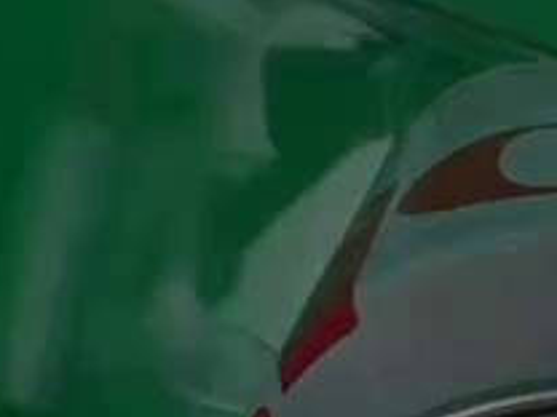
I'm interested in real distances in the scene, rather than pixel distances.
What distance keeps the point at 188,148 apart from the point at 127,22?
4.2cm

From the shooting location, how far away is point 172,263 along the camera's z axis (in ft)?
1.02

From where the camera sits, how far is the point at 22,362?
0.33 m

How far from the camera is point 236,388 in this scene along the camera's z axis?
0.32 m

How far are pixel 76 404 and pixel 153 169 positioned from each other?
92mm

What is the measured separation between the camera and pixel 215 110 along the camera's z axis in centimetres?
30.0

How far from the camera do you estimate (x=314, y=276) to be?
0.31 meters

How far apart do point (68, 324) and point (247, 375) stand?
64 millimetres

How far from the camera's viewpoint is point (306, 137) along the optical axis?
29.9cm

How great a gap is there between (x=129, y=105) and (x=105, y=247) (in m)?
0.05

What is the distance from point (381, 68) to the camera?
29.1 centimetres

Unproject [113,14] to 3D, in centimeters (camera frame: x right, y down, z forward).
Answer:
(-4.9, -5.9, 29.6)

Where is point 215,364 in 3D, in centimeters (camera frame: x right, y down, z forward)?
(-2.2, 5.7, 31.9)

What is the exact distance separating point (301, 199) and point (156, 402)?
93 millimetres

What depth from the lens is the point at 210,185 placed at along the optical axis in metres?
0.30

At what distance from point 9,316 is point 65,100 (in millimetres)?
79

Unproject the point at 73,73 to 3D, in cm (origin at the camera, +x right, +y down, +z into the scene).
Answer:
(-6.3, -4.2, 30.1)

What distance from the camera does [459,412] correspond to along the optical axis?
0.07 m
